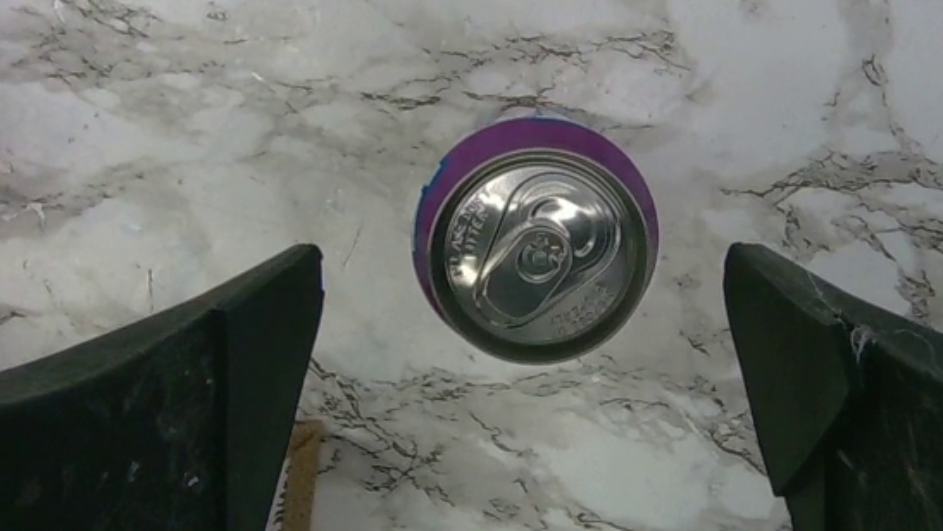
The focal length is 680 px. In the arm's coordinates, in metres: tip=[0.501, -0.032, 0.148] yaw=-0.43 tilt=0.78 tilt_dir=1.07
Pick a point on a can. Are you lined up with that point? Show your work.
Can: at (535, 221)
Where the gripper would land if lowered straight down: (521, 242)
Gap right in the picture ≈ 0.004 m
Gap up in the picture ≈ 0.006 m
Picture right, in the arm's axes = (cos(yaw), sin(yaw)) = (cos(-0.43), sin(-0.43)) = (0.909, -0.417)
Picture up, in the arm's axes = (-sin(yaw), cos(yaw)) = (0.417, 0.909)
Move = gap right × picture right + gap up × picture up = 0.004 × (0.909, -0.417) + 0.006 × (0.417, 0.909) = (0.006, 0.004) m
Goal = tip + move = (0.501, -0.032) + (0.006, 0.004) = (0.507, -0.028) m
Distance to move = √(0.006² + 0.004²) = 0.007 m
Lined up (within 0.02 m)? 0.007 < 0.02, so yes
